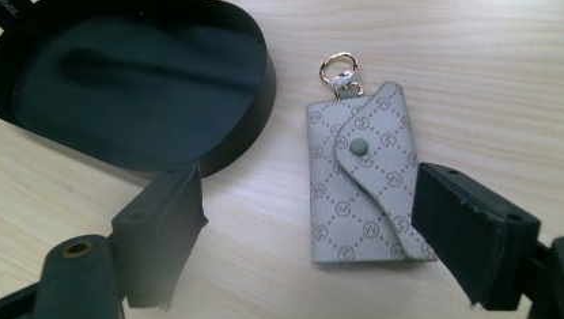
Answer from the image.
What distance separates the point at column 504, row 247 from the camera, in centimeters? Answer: Approximately 6.3 cm.
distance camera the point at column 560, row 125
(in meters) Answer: Looks like 0.175 m.
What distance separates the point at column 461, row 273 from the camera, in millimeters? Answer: It's 74 mm away.
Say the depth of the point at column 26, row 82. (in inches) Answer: 11.8 in or so.
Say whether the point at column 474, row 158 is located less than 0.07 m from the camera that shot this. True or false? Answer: false
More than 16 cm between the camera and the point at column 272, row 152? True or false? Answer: true
